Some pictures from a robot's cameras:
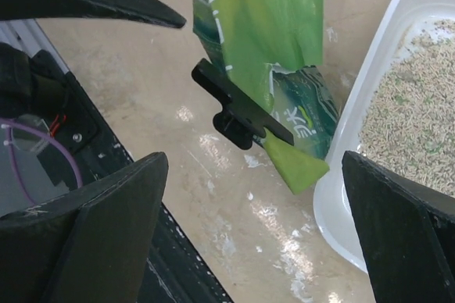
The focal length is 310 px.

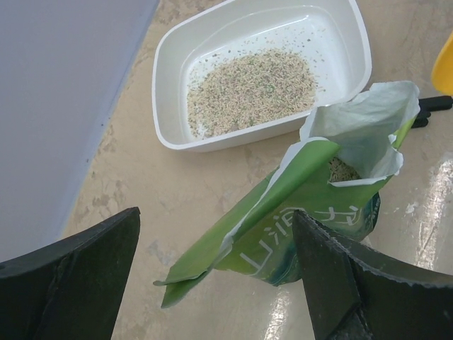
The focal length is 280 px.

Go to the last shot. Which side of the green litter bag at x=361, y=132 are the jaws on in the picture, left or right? left
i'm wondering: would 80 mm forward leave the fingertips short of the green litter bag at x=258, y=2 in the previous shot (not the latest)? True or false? true
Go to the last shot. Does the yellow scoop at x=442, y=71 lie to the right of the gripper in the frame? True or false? true
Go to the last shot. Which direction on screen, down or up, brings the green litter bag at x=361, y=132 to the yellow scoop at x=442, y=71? up
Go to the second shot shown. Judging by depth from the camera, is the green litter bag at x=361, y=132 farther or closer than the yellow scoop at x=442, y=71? farther
